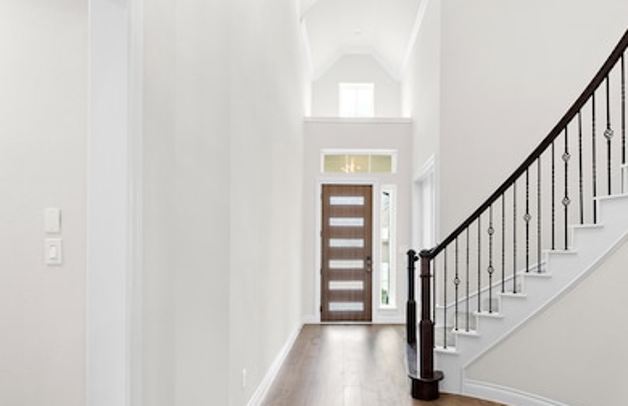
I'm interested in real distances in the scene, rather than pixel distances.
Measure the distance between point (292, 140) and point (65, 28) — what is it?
12.6 feet

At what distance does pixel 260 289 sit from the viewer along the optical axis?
12.0 ft

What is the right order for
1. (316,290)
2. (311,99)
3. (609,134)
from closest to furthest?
(609,134), (316,290), (311,99)

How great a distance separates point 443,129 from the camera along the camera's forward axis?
15.7 feet

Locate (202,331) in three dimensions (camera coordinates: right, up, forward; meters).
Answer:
(-0.56, -0.65, 2.47)

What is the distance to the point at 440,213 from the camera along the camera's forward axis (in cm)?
473

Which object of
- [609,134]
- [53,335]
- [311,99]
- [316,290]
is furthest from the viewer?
[311,99]

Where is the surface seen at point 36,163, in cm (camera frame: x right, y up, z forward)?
(-113, 15, 214)

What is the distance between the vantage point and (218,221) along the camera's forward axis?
8.69 feet

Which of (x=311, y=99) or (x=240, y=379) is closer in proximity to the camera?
(x=240, y=379)

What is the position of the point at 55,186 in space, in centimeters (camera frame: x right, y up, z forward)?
(-106, 6, 213)

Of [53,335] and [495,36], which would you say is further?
[495,36]

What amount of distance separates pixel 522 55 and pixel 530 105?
0.47m

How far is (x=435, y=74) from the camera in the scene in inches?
201

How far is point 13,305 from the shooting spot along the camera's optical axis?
2117 mm

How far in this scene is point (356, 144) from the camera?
7.16 metres

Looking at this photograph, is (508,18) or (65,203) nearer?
(65,203)

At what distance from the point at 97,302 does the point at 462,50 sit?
13.5 ft

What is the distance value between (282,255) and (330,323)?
7.70ft

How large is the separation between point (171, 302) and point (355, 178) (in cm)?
513

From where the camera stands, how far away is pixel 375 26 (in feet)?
24.7

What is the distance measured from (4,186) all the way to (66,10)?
0.77 metres

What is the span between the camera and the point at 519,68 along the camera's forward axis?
4.47 metres
